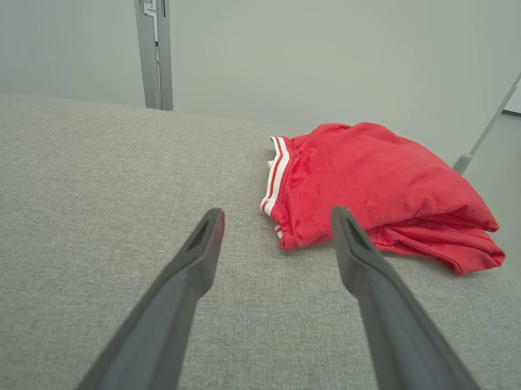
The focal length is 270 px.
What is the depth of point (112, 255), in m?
0.198
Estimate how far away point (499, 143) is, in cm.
199.2
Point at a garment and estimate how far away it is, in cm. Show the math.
Pixel: (357, 168)
Edge pixels: (268, 177), (488, 209)
Apparent span = √((488 − 268)² + (209 − 177)²) = 222 px
Physical span ≈ 21.2 cm
Depth = focal length × physical span ÷ apparent span = 270 × 21.2 ÷ 222 = 25.8 cm
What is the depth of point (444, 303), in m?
0.220
